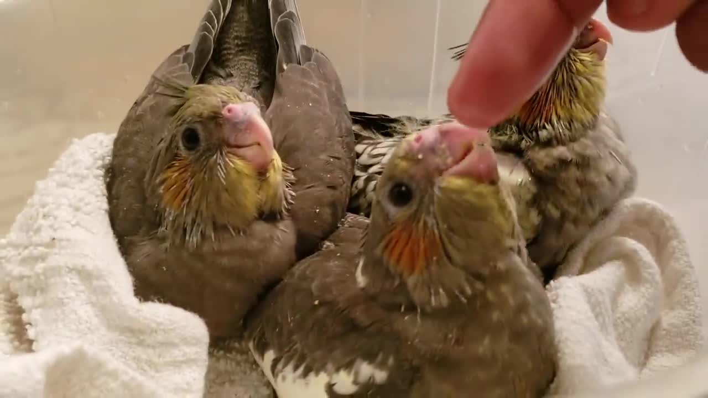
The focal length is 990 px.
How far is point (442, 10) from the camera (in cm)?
40.9
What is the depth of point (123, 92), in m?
0.407
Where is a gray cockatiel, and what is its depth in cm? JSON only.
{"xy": [543, 151], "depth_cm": 32.0}
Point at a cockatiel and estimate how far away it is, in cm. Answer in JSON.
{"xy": [416, 289], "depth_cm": 26.3}
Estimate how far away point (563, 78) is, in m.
0.318
